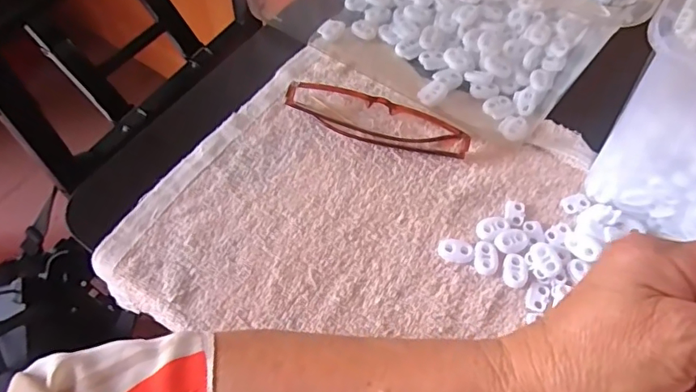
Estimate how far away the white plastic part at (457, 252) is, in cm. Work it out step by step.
Edge pixels: (437, 248), (474, 253)
True span ≈ 2.4 cm
Span in the image = √((474 − 437)² + (253 − 248)²) = 37 px
Focal length ≈ 510 px
Distance from the camera = focal length × true span / span in the image = 510 × 2.4 / 37 = 33.1 cm
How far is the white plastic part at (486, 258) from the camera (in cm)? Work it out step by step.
Edge pixels: (486, 241), (486, 275)
True span ≈ 2.2 cm
Span in the image = 275 − 241 = 34 px
Distance from the camera = focal length × true span / span in the image = 510 × 2.2 / 34 = 33.0 cm
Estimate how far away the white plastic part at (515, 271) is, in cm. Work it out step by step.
Edge pixels: (515, 253), (515, 288)
True span ≈ 2.2 cm
Span in the image = 288 − 253 = 35 px
Distance from the camera = focal length × true span / span in the image = 510 × 2.2 / 35 = 32.1 cm
